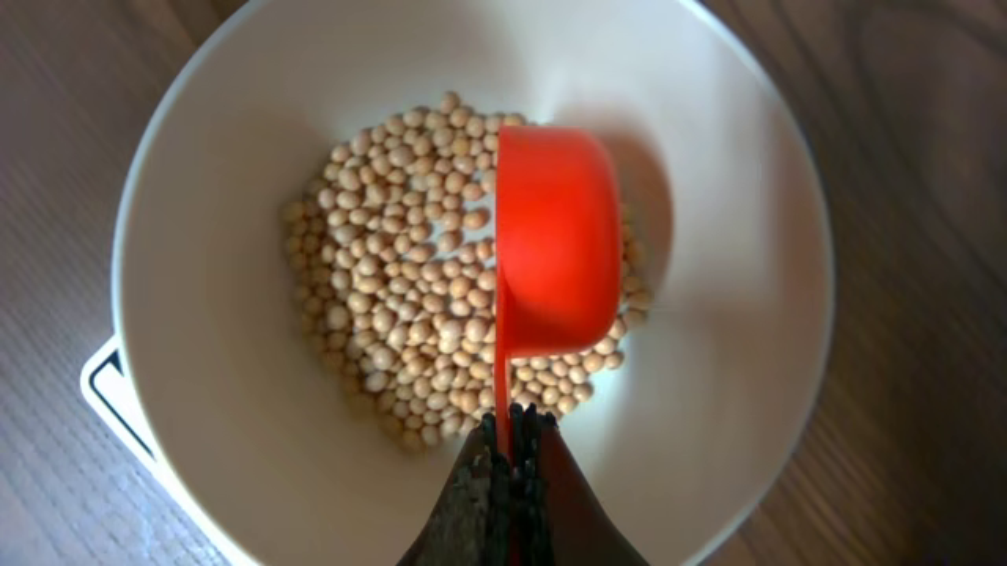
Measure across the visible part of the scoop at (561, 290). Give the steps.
Physical size ~ 2.9 cm
Endpoints: (498, 290), (619, 291)
Apparent size = sqrt((619 - 498)**2 + (291 - 290)**2) = 121 px
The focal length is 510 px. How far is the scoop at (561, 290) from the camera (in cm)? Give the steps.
Depth = focal length * physical size / apparent size = 510 * 2.9 / 121 = 12.2 cm
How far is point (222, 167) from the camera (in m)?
0.135
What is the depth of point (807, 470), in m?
0.226
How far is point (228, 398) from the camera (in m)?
0.139
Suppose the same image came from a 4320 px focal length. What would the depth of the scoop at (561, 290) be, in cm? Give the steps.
Depth = focal length * physical size / apparent size = 4320 * 2.9 / 121 = 103.5 cm
